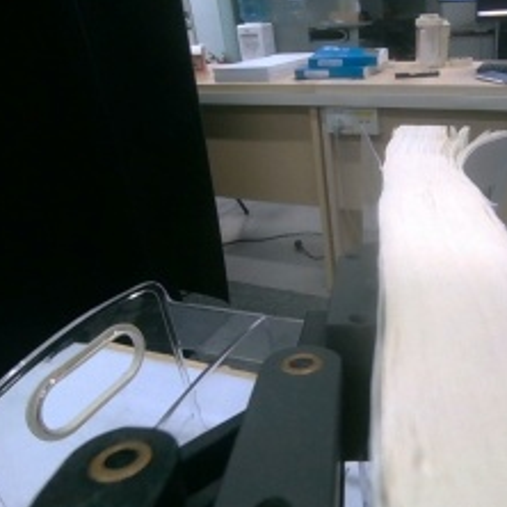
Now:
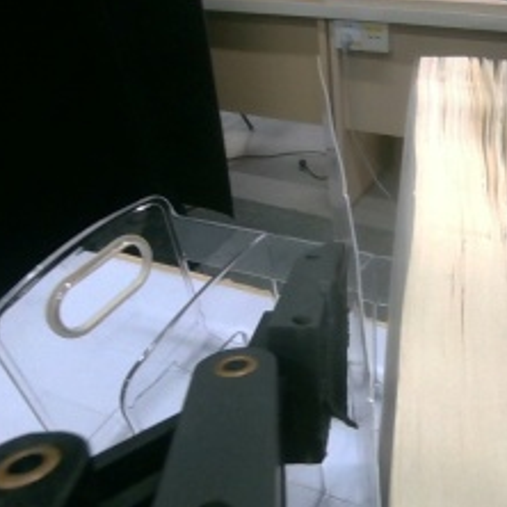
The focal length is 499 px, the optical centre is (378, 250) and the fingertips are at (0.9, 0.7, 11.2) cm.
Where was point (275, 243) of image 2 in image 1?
[274, 325]
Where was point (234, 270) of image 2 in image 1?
[232, 356]
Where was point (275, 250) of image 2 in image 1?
[274, 332]
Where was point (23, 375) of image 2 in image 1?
out of view
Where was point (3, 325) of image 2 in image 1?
out of view
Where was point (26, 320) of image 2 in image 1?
[3, 424]
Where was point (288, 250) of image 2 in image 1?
[288, 332]
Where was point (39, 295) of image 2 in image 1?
[21, 394]
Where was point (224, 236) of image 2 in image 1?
[221, 320]
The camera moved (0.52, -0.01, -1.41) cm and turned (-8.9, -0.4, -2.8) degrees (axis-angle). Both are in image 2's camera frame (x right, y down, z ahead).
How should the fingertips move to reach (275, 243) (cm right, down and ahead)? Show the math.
In image 1: (274, 325)
Lens distortion: small
Corrected for the turn = (274, 325) rotated by (8.9, 0.4, 2.8) degrees = (277, 242)
Shift in x = 277 - 275 = 2 px, too small to triangulate
Estimated depth ≈ 33.5 cm
Right of the camera = (x - centre x) × depth / focal length = (275 - 378) × 33.5 / 499 = -6.9 cm
Down from the camera = (y - centre y) × depth / focal length = (243 - 250) × 33.5 / 499 = -0.5 cm
From the fingertips = (right, down, depth) - fingertips = (-6.9, -0.5, 33.5) - (0.9, 0.7, 11.2) = (-7.8, -1.2, 22.3) cm
Between the fingers? no
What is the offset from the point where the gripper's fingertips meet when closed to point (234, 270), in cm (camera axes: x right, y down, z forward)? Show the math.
In image 1: (232, 356)
Lens distortion: small
Corrected for the turn = (232, 356) rotated by (8.9, 0.4, 2.8) degrees = (236, 270)
Shift in x = 236 - 234 = 2 px, too small to triangulate
Estimated depth ≈ 35.3 cm
Right of the camera = (x - centre x) × depth / focal length = (234 - 378) × 35.3 / 499 = -10.2 cm
Down from the camera = (y - centre y) × depth / focal length = (270 - 250) × 35.3 / 499 = 1.4 cm
From the fingertips = (right, down, depth) - fingertips = (-10.2, 1.4, 35.3) - (0.9, 0.7, 11.2) = (-11.1, 0.7, 24.1) cm
Between the fingers? no
